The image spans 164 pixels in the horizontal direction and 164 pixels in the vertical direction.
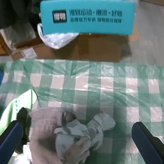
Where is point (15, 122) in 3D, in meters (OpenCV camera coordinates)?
(-0.055, 0.033, 0.095)

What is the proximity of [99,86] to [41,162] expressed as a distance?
20.5cm

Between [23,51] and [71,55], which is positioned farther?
[23,51]

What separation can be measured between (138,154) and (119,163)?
0.150 feet

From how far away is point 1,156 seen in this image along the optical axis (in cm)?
6.2

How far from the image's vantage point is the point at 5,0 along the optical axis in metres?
0.422

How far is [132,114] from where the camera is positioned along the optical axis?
273mm

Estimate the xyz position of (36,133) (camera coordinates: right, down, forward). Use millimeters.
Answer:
(-79, 90, 210)

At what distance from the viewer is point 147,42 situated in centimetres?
86.9

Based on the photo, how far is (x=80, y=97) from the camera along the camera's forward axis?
0.298 metres

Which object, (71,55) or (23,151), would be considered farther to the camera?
(71,55)

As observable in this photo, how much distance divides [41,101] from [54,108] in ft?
0.288

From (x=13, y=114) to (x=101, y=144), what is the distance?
8.27 inches

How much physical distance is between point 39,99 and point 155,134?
0.931 ft

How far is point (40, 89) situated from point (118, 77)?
0.626ft

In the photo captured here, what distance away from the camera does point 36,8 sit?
1.367 feet

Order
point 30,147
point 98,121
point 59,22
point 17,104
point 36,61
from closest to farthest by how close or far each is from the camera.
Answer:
point 30,147 → point 98,121 → point 17,104 → point 36,61 → point 59,22

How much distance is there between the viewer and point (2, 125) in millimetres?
242

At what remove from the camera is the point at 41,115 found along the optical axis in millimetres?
224

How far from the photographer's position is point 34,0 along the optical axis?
0.383m

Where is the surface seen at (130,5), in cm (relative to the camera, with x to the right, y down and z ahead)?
(17.3, -27.0, 38.7)

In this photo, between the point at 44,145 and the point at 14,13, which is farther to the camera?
the point at 14,13

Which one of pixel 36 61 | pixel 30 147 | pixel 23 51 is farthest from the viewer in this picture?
pixel 23 51
